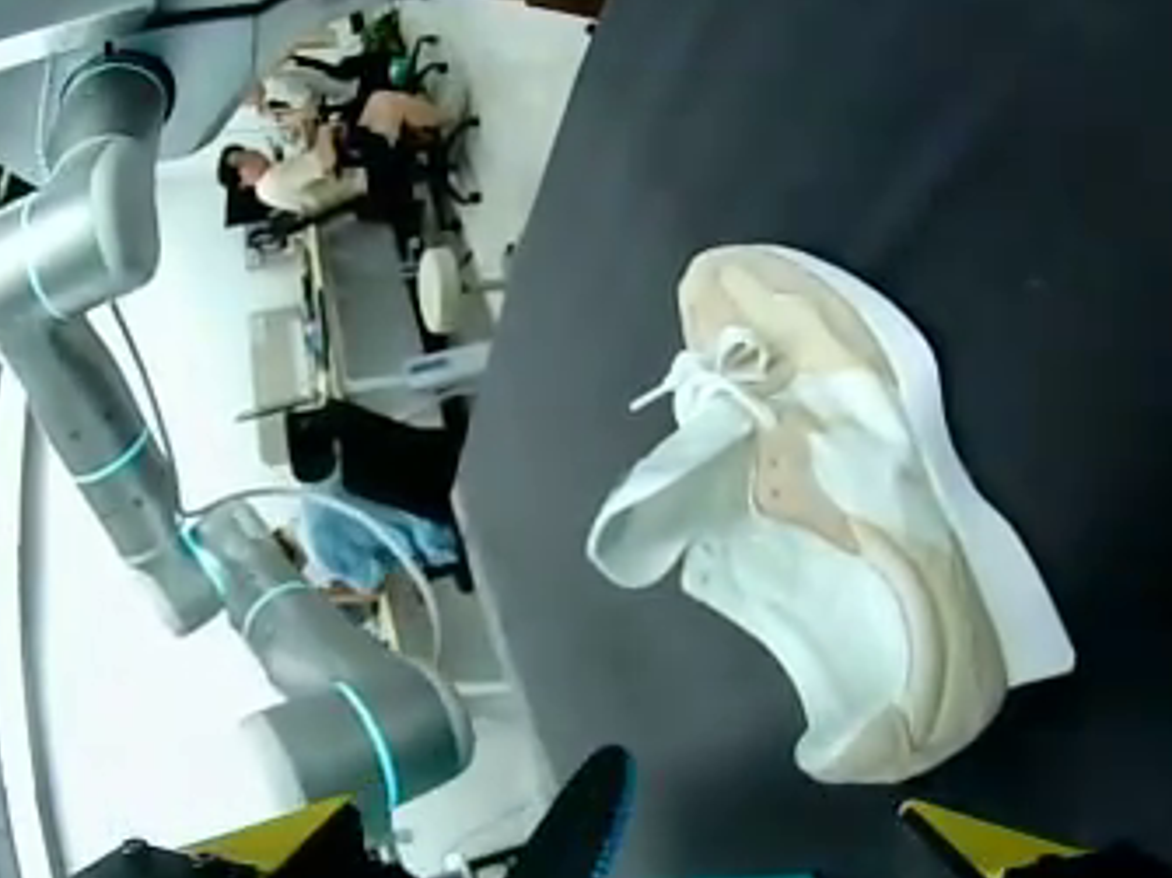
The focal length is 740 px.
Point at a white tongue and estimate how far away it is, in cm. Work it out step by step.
Location: (680, 491)
Edge pixels: (600, 569), (750, 433)
Apparent span = √((750 − 600)² + (569 − 433)²) = 202 px
Real span ≈ 8.0 cm
Depth = focal length × real span ÷ apparent span = 740 × 8.0 ÷ 202 = 29.3 cm
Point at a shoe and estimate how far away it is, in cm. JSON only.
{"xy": [813, 498], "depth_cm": 27.5}
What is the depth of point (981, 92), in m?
0.252
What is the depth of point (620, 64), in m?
0.497
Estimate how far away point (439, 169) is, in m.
3.417
